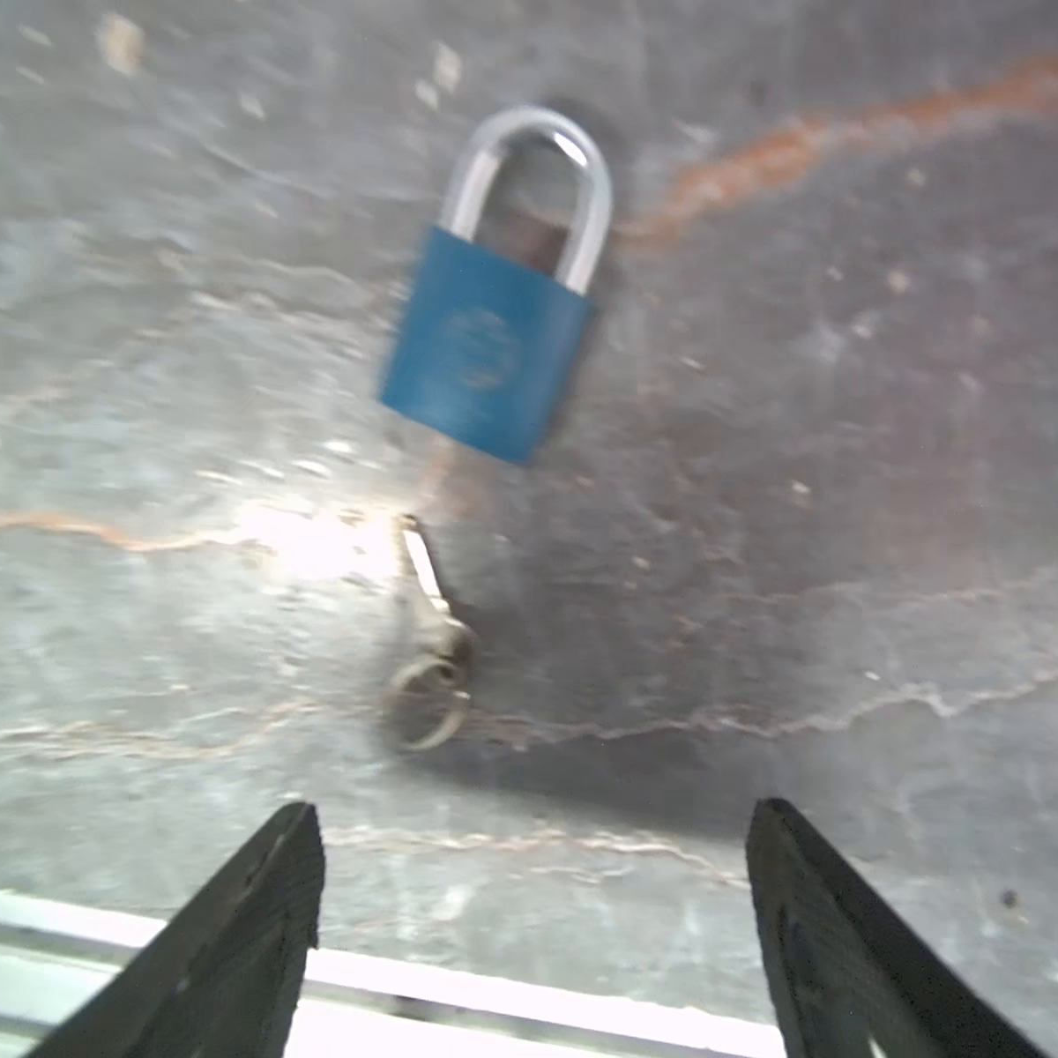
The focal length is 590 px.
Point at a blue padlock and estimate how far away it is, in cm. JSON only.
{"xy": [495, 321], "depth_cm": 8.1}
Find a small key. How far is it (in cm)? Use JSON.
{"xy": [437, 670], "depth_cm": 10.9}
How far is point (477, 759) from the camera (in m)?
0.113
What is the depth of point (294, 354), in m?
0.096
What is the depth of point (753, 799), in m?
0.110
